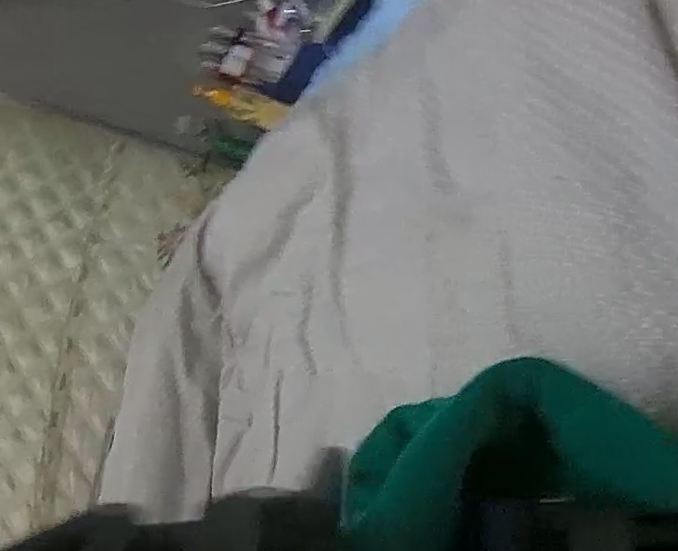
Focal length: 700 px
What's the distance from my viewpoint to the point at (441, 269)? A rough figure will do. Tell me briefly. Roughly 33 cm from the viewpoint.
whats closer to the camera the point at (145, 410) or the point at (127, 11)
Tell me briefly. The point at (145, 410), by the look of it.
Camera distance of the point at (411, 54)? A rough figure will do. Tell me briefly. Close to 42 cm.
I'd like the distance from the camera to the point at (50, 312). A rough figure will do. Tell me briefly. Somewhere near 102 cm.
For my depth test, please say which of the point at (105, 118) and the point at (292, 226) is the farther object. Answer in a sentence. That's the point at (105, 118).
